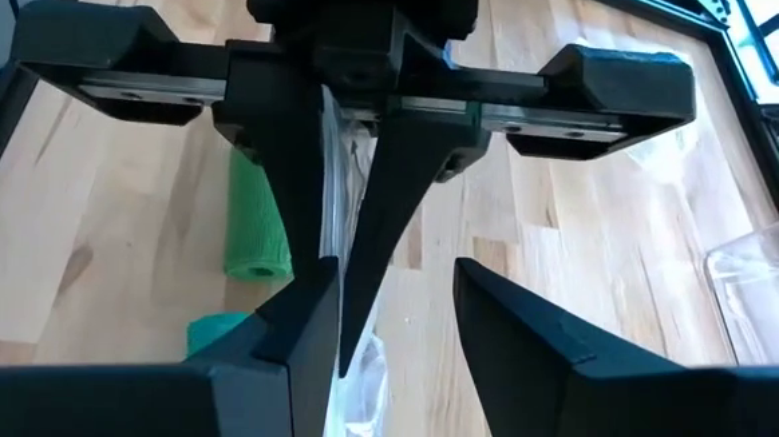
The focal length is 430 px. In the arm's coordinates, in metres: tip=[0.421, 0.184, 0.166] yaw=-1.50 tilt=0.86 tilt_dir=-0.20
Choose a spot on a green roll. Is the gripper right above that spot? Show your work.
Green roll: at (257, 241)
Where the gripper would land: (290, 354)
Gap right in the image ≈ -0.028 m
Gap up in the image ≈ 0.056 m
Image right, in the arm's axes = (cos(yaw), sin(yaw)) = (cos(-1.50), sin(-1.50)) = (0.071, -0.997)
Image up, in the arm's axes = (-sin(yaw), cos(yaw)) = (0.997, 0.071)
Move = gap right × image right + gap up × image up = -0.028 × (0.071, -0.997) + 0.056 × (0.997, 0.071) = (0.054, 0.032) m
New position = tip + move = (0.421, 0.184) + (0.054, 0.032) = (0.475, 0.216) m
Length of the move = √(0.054² + 0.032²) = 0.063 m
Lined up (within 0.02 m)? 0.063 ≥ 0.02, so no
